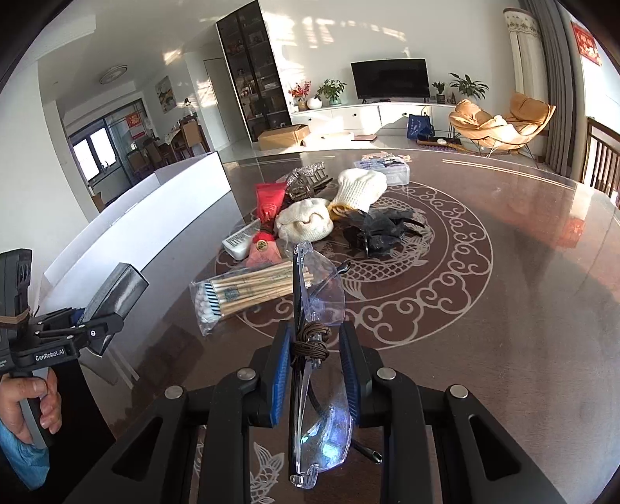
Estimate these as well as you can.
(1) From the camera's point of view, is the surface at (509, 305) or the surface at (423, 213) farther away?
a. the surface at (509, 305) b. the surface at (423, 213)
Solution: b. the surface at (423, 213)
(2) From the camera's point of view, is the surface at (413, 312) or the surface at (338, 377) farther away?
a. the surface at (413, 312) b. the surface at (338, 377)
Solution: a. the surface at (413, 312)
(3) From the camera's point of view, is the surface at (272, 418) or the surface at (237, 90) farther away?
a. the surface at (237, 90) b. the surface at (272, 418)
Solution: a. the surface at (237, 90)
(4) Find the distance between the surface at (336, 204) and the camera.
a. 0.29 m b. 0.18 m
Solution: a. 0.29 m
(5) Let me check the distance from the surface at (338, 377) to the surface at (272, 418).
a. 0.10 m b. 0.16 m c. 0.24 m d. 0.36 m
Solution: a. 0.10 m
